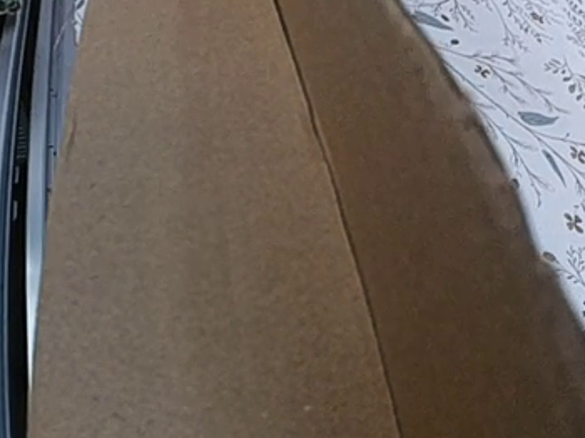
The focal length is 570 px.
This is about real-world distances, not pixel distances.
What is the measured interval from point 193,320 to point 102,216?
0.024 metres

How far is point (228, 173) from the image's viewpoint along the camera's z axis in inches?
3.85

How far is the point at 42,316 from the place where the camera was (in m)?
0.075

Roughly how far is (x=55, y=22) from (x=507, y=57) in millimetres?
321

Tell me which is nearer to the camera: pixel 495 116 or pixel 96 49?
pixel 96 49

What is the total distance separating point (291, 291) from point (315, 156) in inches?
1.18

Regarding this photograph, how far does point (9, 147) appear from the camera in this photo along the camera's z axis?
11.03 inches

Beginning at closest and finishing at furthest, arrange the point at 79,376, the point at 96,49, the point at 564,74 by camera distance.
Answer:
the point at 79,376 < the point at 96,49 < the point at 564,74

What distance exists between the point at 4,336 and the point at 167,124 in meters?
0.168

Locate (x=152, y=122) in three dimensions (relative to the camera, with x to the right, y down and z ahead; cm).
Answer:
(-2.6, -1.8, 10.5)

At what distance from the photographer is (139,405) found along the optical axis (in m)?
0.069

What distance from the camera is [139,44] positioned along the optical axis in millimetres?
123

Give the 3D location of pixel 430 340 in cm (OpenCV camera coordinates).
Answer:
(1.7, 1.4, 6.6)

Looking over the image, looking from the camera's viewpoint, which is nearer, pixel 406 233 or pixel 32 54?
pixel 406 233

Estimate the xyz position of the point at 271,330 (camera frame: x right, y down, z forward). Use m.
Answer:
(-0.003, 0.016, 0.079)

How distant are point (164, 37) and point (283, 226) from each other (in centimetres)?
6.2

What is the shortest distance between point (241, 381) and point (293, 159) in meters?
0.044

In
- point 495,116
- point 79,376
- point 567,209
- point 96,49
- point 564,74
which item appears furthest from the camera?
point 564,74

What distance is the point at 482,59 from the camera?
38.7 centimetres

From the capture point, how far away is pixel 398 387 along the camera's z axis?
0.238 ft

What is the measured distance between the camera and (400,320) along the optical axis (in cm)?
7.4

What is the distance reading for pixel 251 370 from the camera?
0.074 metres

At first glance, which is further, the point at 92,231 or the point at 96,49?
the point at 96,49
